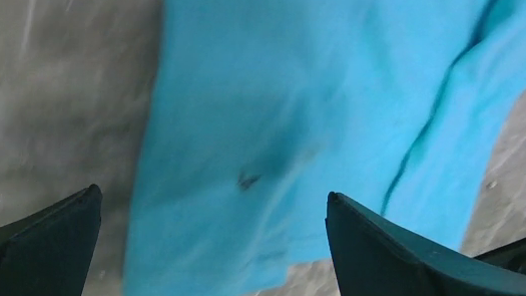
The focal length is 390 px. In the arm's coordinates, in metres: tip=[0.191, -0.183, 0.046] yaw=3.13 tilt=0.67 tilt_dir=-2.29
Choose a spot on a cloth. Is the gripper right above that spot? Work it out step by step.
Cloth: at (351, 51)
Going straight down, the gripper lands at: (179, 163)
Offset right in the picture ≈ 0.092 m
Offset up in the picture ≈ 0.045 m
Picture right, in the arm's axes = (cos(yaw), sin(yaw)) = (cos(3.13), sin(3.13)) = (-1.000, 0.012)
Picture up, in the arm's axes = (-sin(yaw), cos(yaw)) = (-0.012, -1.000)
Move = offset right × picture right + offset up × picture up = 0.092 × (-1.000, 0.012) + 0.045 × (-0.012, -1.000) = (-0.093, -0.044) m
New position = tip + move = (0.191, -0.183) + (-0.093, -0.044) = (0.098, -0.227) m
Distance to move = √((-0.093)² + (-0.044)²) = 0.103 m
Lined up (within 0.02 m)? 0.103 ≥ 0.02, so no
